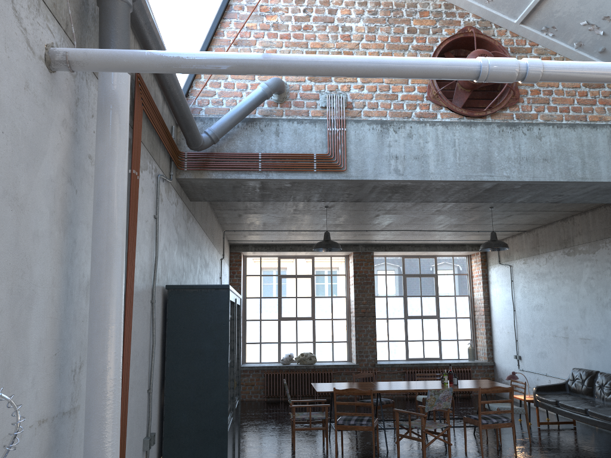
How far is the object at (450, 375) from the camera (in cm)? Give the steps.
Edges: (450, 363), (450, 386)
Actual span ≈ 36.8 cm
Span in pixels = 386 - 363 = 23 px
Focal length ≈ 530 px
Depth = focal length × actual span / span in pixels = 530 × 36.8 / 23 = 848.0 cm
